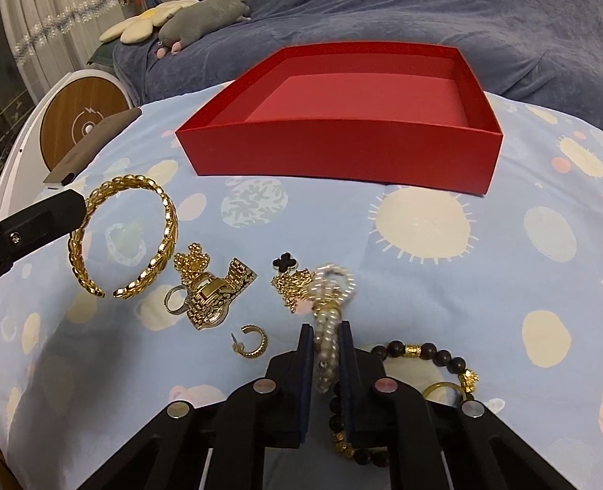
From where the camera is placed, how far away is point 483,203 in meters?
0.162

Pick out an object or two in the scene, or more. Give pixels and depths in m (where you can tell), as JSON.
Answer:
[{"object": "gold cuff bracelet", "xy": [126, 235]}, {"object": "red box", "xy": [348, 154], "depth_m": 0.178}, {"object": "pearl strand", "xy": [329, 323]}]

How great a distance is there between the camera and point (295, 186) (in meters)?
0.203

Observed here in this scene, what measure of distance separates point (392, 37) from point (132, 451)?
837 mm

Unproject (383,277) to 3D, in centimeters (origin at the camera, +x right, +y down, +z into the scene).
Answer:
(4.3, 1.7, 14.6)

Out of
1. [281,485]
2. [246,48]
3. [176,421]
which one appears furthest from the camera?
[246,48]

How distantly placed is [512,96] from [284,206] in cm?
72.8

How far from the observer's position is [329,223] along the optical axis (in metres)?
0.176

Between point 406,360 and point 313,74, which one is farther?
point 313,74

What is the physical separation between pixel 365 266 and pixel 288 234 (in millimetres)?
53

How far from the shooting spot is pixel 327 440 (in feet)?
0.332

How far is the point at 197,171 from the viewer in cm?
23.7

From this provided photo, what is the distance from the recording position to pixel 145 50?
0.869 meters

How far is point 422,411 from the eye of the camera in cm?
6.2

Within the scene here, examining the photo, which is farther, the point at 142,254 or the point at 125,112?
the point at 125,112

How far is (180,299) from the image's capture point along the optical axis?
0.163m

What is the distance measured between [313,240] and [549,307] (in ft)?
0.483

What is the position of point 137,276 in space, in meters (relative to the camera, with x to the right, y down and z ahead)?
(-0.121, 0.022, 0.183)
